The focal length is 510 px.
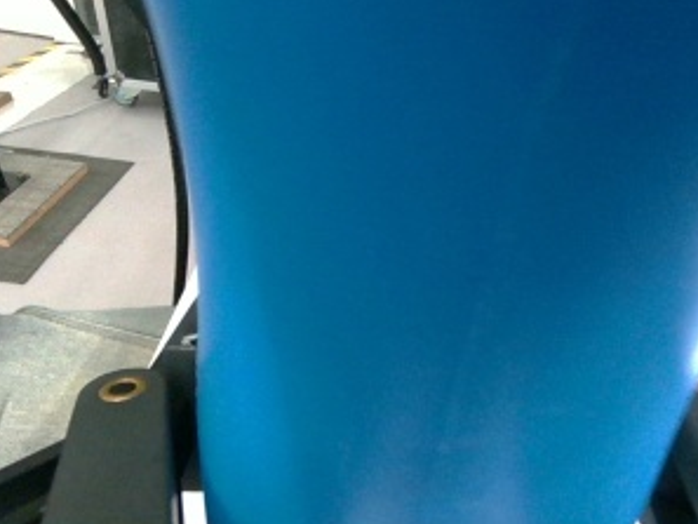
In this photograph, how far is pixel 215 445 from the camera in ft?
0.222

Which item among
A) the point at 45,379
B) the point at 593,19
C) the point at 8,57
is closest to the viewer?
the point at 593,19

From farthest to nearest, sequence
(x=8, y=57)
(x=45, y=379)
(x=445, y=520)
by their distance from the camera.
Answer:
1. (x=8, y=57)
2. (x=45, y=379)
3. (x=445, y=520)

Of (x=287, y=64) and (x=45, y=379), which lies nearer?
(x=287, y=64)

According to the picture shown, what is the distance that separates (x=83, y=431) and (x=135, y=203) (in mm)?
1566

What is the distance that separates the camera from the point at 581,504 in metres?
0.062

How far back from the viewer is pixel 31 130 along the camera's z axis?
5.926ft

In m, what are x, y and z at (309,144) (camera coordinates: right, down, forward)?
(-0.003, -0.010, 0.042)

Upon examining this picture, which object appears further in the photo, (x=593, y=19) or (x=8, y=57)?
(x=8, y=57)

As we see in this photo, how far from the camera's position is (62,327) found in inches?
14.21

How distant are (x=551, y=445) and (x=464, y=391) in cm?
1.4

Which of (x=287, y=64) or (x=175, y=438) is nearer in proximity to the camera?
(x=287, y=64)

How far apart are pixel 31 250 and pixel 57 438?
1176 mm

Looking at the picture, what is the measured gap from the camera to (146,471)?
61 millimetres

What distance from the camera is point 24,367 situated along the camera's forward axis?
331 mm

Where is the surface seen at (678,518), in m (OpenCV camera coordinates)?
(0.044, 0.035, 0.069)

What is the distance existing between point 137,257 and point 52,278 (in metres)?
0.201

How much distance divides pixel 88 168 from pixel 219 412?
5.888 ft

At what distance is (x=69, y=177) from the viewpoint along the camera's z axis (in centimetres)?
154.6

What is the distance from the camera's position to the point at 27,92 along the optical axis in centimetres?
205.0

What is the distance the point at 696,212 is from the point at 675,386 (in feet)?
0.082

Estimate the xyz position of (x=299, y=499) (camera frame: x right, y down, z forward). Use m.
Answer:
(-0.006, 0.029, 0.061)

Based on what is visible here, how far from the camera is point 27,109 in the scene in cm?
193.6
